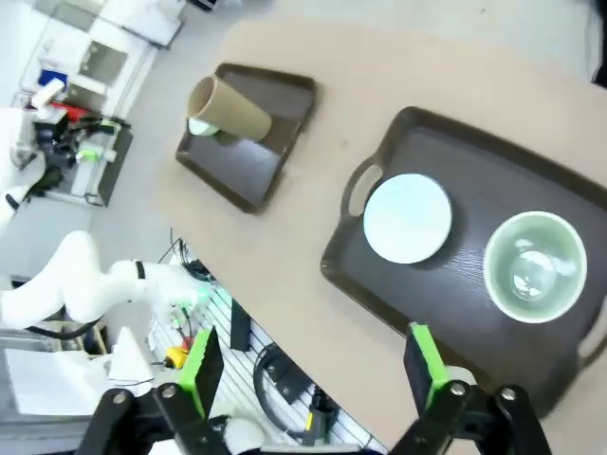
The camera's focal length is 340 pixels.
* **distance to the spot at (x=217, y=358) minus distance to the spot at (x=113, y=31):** -268.1 centimetres
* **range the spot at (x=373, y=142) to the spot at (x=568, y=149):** 29.3 centimetres
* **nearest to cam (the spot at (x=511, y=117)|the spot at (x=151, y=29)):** The spot at (x=511, y=117)
